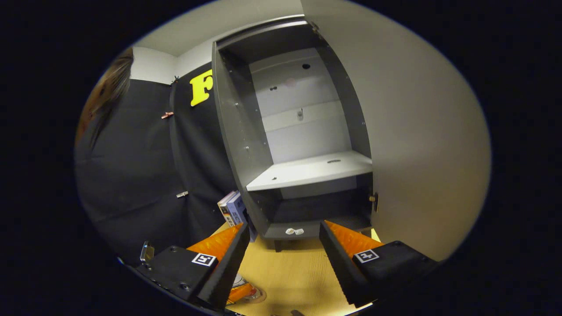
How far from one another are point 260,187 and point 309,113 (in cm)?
37.8

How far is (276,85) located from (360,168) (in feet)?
1.682

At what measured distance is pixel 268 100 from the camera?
1.823 feet

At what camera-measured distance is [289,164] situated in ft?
1.704

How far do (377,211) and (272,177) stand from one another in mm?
304

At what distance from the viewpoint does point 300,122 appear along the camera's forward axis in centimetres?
54.2

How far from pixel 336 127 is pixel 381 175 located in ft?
1.093

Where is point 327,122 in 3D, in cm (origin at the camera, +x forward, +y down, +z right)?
(52.0, -17.4, 18.1)

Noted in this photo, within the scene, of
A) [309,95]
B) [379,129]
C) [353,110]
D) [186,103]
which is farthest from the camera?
[186,103]

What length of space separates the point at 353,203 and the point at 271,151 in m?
0.406

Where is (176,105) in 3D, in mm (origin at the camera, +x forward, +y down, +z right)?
(804, -500, -841)

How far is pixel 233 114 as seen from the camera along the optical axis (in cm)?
38.2

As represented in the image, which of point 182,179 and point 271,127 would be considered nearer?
point 271,127

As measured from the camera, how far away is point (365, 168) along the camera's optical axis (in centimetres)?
27.8

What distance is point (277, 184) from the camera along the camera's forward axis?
0.340 m

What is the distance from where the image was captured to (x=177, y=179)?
84.2 cm

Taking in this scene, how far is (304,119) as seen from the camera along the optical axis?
0.537m

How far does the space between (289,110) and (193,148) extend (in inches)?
28.42

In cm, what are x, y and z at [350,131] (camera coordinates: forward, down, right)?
(46.7, -12.7, 25.3)

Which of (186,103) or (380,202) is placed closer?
(380,202)

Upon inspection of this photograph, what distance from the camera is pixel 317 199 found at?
0.573 meters

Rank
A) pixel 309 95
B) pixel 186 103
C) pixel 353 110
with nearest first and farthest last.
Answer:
pixel 353 110 < pixel 309 95 < pixel 186 103
